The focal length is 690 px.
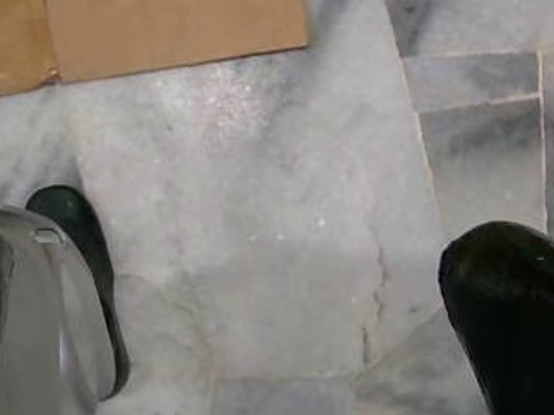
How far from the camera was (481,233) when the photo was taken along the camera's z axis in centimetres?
10.0

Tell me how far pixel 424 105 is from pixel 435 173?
0.06 metres

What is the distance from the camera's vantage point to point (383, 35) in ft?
2.14

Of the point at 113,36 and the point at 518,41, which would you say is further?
the point at 518,41

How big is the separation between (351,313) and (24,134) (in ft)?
1.10

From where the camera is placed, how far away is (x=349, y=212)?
0.65 meters

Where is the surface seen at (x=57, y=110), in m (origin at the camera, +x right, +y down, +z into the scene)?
(-0.194, -0.086, 0.592)

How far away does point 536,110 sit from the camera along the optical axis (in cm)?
68.1

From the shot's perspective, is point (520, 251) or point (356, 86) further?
point (356, 86)

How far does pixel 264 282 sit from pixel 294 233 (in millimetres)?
53

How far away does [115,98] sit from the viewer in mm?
602

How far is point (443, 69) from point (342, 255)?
196mm

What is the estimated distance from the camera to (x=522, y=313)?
0.09m

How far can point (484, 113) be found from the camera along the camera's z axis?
2.198 feet

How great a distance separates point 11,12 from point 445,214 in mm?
432

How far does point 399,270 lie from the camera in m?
0.66

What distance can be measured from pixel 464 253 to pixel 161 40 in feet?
1.78

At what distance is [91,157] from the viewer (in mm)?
599

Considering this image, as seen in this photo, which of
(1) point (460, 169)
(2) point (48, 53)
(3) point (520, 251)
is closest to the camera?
(3) point (520, 251)

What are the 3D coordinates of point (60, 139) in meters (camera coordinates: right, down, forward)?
(-0.191, -0.061, 0.593)

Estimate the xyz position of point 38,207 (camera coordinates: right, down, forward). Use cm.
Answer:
(-20.4, 0.0, 57.2)

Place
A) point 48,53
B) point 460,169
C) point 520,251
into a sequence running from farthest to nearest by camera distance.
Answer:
point 460,169, point 48,53, point 520,251

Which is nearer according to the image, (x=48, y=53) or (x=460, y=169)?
(x=48, y=53)
